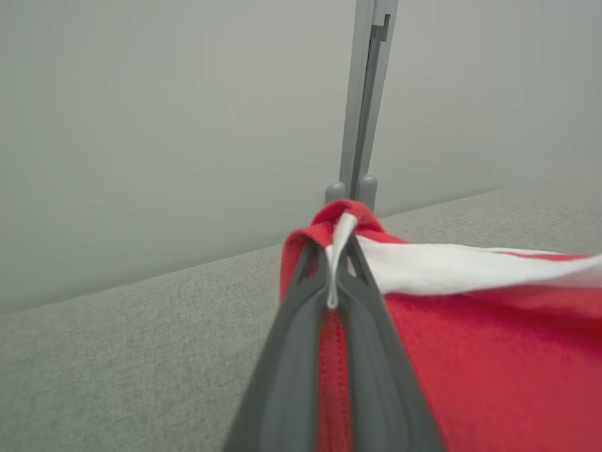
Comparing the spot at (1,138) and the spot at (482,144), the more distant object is the spot at (482,144).
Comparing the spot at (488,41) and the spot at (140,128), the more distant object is the spot at (488,41).
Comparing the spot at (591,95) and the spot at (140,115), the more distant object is the spot at (591,95).
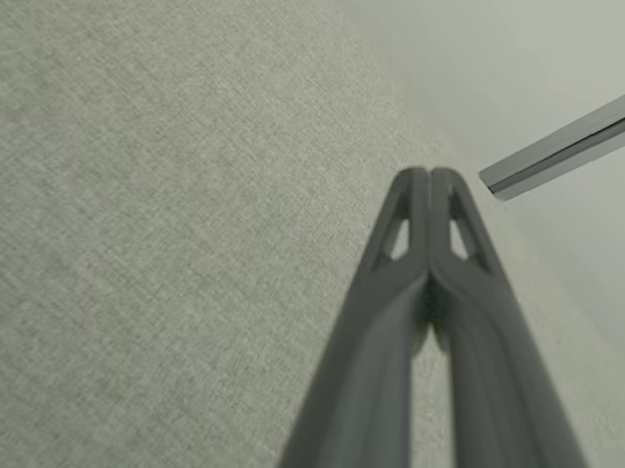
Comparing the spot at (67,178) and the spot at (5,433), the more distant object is the spot at (67,178).
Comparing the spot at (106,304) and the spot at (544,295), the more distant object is the spot at (544,295).
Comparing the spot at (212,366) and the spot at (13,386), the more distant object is the spot at (212,366).
